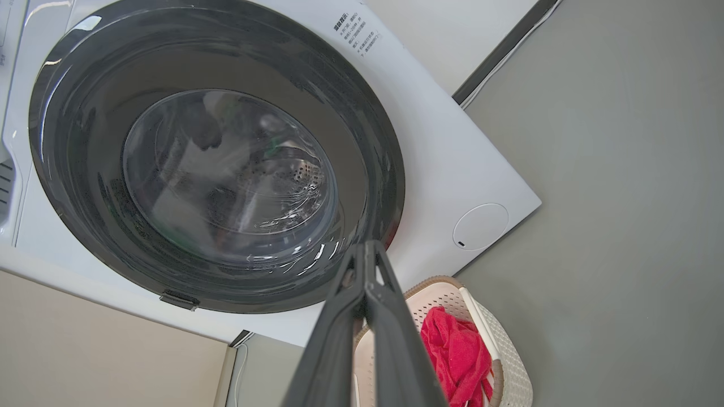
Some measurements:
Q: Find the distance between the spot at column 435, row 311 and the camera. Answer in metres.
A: The depth is 0.485 metres.
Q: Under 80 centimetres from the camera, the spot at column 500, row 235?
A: yes
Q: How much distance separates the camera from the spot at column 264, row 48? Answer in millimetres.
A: Roughly 293 millimetres from the viewpoint.
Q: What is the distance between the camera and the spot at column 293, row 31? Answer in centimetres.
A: Roughly 28.4 centimetres from the viewpoint.
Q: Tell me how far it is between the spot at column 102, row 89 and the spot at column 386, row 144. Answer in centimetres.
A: Somewhere around 34.4 centimetres.
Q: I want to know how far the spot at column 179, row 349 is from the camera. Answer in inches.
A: Its depth is about 54.5 inches.
